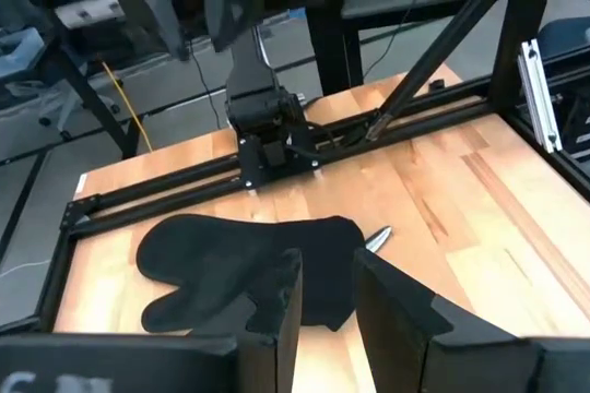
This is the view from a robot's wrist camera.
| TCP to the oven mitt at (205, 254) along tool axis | 33.5 centimeters |
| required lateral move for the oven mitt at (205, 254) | left |
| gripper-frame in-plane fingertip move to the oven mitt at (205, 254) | left by 13.1 centimeters / down by 18.1 centimeters |
